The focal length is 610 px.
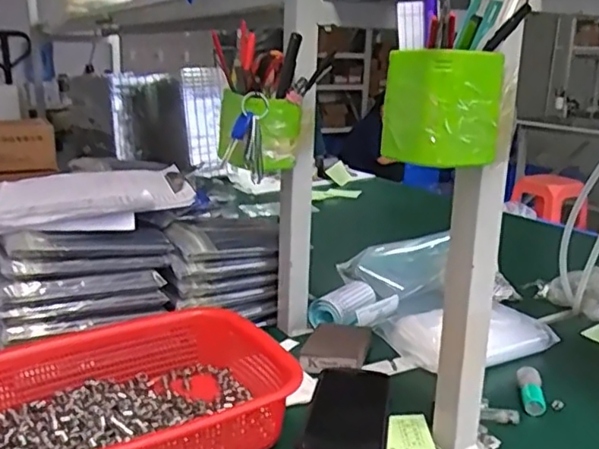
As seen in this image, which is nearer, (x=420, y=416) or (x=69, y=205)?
(x=420, y=416)

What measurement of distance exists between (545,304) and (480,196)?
21.11 inches

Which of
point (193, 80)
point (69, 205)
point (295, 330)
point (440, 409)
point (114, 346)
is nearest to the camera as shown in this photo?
point (440, 409)

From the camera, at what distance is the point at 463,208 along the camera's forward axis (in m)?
0.505

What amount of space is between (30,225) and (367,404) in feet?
1.401

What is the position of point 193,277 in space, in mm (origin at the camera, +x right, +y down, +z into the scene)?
(-132, 67, 755)

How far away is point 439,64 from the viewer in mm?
429

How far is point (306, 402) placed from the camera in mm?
639

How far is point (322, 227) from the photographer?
2.006 metres

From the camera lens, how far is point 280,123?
2.300 ft

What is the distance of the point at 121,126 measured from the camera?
2206 mm

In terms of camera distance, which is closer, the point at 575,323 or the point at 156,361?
the point at 156,361

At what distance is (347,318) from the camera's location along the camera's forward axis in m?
0.831

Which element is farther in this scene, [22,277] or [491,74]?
[22,277]

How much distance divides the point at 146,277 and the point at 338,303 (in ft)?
0.851

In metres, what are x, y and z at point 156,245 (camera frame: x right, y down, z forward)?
(-0.179, 0.026, 0.758)

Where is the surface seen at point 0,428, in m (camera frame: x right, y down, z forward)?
(-0.277, 0.189, 0.561)

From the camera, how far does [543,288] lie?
0.961 m

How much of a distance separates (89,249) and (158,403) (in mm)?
223

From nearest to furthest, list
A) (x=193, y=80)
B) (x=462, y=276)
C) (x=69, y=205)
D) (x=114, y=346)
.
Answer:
(x=462, y=276) → (x=114, y=346) → (x=69, y=205) → (x=193, y=80)

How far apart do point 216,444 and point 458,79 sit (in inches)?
13.78

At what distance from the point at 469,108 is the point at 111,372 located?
1.543 feet

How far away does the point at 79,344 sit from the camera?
631 millimetres
